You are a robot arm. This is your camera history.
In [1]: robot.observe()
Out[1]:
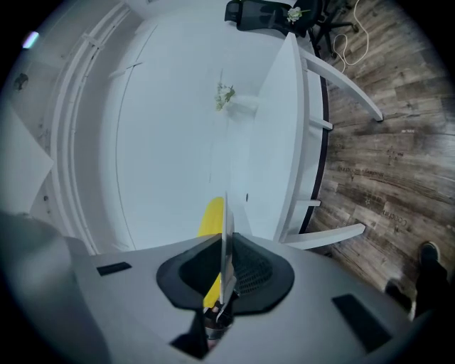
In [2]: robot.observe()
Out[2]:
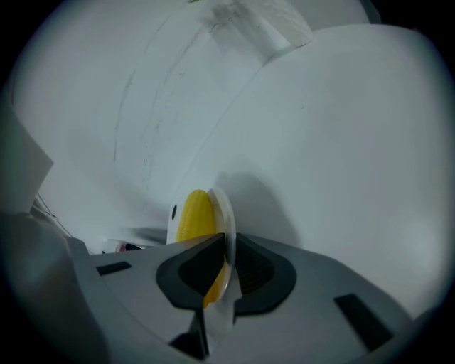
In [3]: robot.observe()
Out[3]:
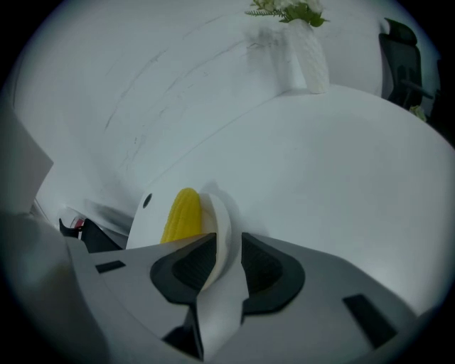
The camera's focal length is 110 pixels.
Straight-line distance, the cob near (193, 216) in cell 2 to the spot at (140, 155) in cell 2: 15.6 inches.
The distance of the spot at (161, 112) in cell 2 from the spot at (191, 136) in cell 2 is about 5.1 inches.
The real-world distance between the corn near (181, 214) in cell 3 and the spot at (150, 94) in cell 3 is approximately 15.2 inches.
